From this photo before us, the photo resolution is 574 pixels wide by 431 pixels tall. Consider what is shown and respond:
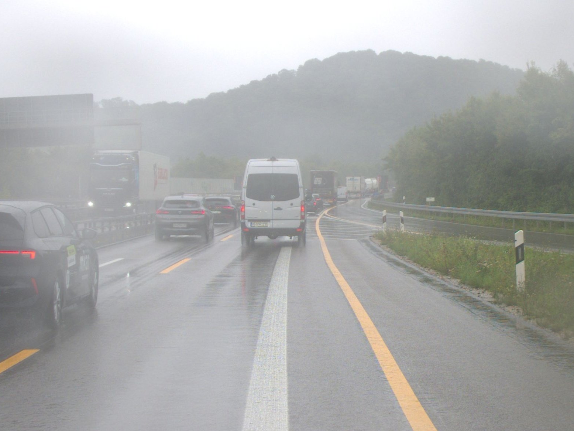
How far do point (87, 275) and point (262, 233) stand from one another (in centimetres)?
2460

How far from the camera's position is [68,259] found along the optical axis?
12.9 metres

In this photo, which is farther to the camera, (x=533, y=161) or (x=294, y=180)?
(x=533, y=161)

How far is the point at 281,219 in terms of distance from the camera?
1466 inches

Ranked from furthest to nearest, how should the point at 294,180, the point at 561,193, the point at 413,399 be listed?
the point at 561,193
the point at 294,180
the point at 413,399

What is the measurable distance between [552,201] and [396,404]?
59.1 metres

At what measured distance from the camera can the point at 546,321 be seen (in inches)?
612

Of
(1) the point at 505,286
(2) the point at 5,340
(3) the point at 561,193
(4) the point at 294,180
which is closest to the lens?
(2) the point at 5,340

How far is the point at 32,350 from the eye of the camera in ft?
41.1

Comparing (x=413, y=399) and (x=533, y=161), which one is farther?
(x=533, y=161)

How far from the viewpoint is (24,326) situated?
12.6 metres

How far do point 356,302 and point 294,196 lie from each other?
19320 millimetres

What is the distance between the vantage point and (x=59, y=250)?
12.8 m

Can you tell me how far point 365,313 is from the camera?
16.3 meters

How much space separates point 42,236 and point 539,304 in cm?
741

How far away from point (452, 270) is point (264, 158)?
534 inches

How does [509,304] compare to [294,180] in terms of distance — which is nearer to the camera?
[509,304]

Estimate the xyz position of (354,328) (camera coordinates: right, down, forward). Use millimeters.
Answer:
(769, 1275, 14454)

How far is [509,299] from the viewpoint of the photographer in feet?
59.2

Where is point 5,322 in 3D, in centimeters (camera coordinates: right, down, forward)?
(-284, 107, 1275)

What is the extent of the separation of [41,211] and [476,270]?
1243cm

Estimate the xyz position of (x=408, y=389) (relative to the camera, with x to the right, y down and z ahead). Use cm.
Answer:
(96, 136, 1002)

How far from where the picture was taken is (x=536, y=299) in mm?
17660
